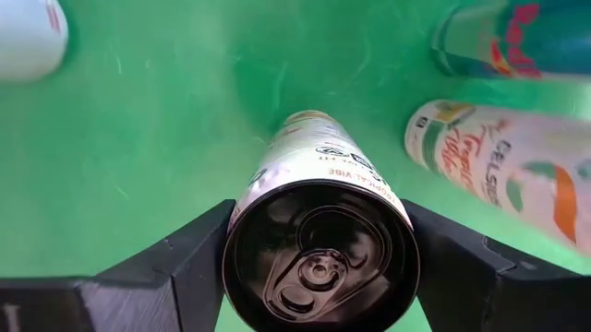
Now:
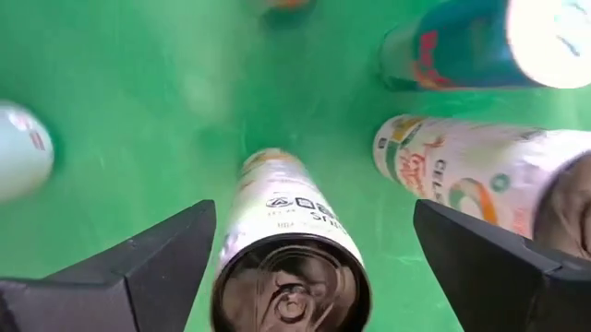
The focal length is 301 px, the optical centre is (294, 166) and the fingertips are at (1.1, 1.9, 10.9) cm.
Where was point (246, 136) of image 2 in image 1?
[281, 82]
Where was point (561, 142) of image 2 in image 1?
out of view
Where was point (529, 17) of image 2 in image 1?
out of view
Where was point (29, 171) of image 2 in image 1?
[38, 53]
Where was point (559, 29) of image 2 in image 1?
out of view
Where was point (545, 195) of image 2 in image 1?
out of view
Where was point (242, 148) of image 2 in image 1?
[276, 92]
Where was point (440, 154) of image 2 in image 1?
[503, 137]
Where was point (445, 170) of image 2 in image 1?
[508, 153]
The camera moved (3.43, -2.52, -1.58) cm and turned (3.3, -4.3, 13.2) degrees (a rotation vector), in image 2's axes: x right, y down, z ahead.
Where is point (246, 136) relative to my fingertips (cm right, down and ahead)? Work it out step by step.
Match in image 1: (281, 82)
Lens distortion: small
With the camera's turn undone = (281, 82) rotated by (-3.3, 4.3, -13.2) degrees = (287, 103)
Disparity in x = 287 - 246 = 41 px
Pixels from centre = 287 - 294 = -7 px
Depth = (focal length * move right - pixels from centre * move ahead) / disparity = (301 * 3.43 - (-7) * (-1.58)) / 41 = (1032.43 - 11.06) / 41 = 1021.37 / 41 = 24.9 cm
Right of the camera = (x - centre x) * depth / focal length = (246 - 294) * 24.9 / 301 = -4.0 cm
Down from the camera = (y - centre y) * depth / focal length = (136 - 166) * 24.9 / 301 = -2.5 cm
Offset = (right, down, depth) - fingertips = (-4.0, -2.5, 24.9) - (1.1, 1.9, 10.9) = (-5.1, -4.4, 14.0) cm
Would the fingertips close on that exact spot? no
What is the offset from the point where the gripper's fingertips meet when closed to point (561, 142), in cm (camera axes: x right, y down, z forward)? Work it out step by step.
Match in image 1: out of view, so can't triangulate
Estimated depth: about 11.2 cm
Right of the camera: about 10.1 cm
Down from the camera: about -0.9 cm
Offset = (right, down, depth) - fingertips = (10.1, -0.9, 11.2) - (1.1, 1.9, 10.9) = (9.0, -2.8, 0.3) cm
Would the fingertips close on that exact spot? no
